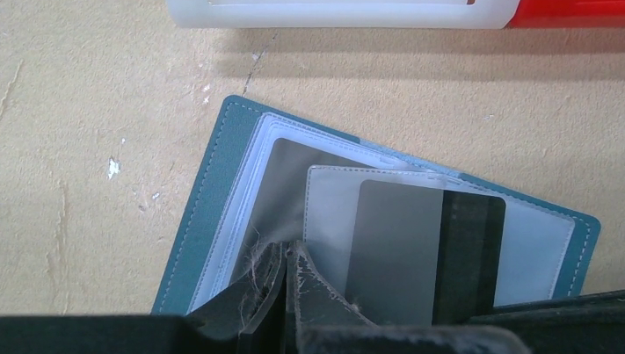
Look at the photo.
Which is more close to camera, the spot at pixel (304, 18) or the spot at pixel (34, 78)?
spot at pixel (304, 18)
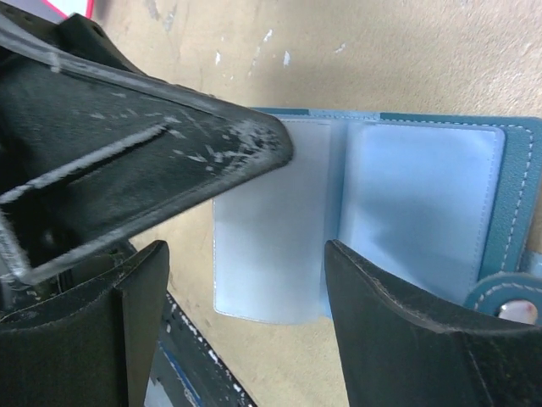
Which is more close to camera, the spot at pixel (178, 281) or the spot at pixel (282, 161)?
spot at pixel (282, 161)
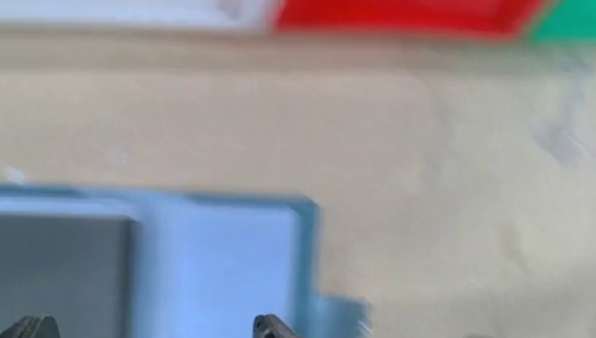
Which is more close to camera, the spot at pixel (13, 334) or the spot at pixel (275, 69)?
spot at pixel (13, 334)
